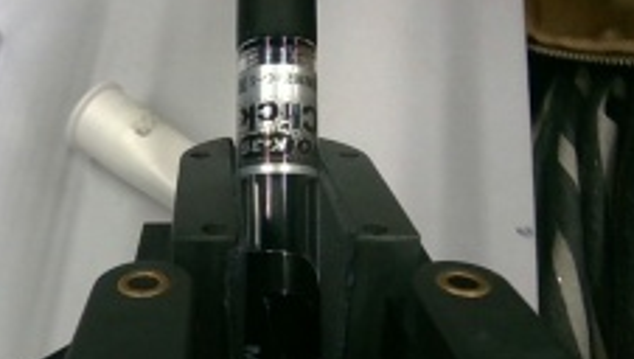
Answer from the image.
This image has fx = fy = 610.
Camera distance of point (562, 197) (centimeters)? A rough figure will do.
25

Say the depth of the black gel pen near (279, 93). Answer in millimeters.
98

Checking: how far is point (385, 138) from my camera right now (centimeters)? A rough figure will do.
22

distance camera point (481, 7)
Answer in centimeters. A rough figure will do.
25

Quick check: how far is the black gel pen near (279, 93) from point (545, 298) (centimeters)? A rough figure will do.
17

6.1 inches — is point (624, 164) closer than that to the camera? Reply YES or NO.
NO

